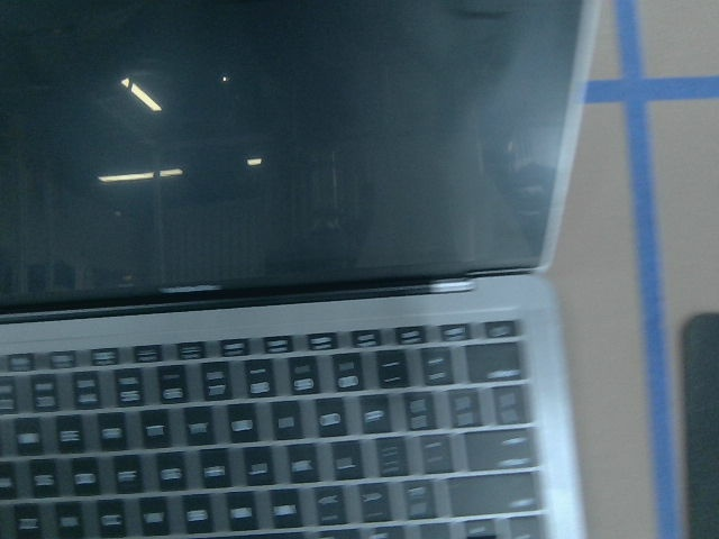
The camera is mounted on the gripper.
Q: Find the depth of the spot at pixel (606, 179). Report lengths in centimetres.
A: 22.7 cm
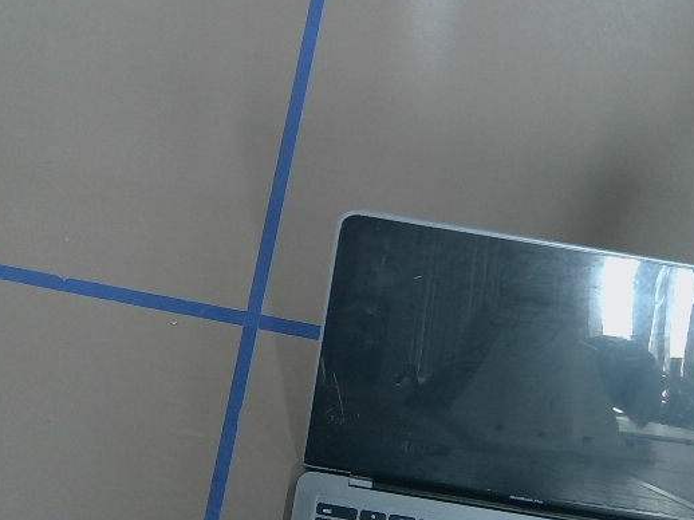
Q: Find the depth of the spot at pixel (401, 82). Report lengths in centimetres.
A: 44.7 cm
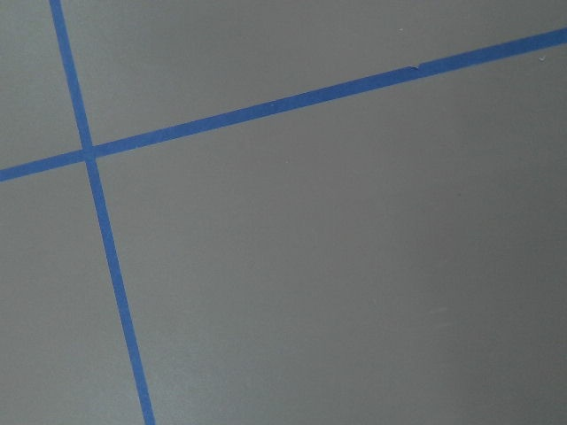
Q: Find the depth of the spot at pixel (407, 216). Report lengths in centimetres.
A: 30.8 cm
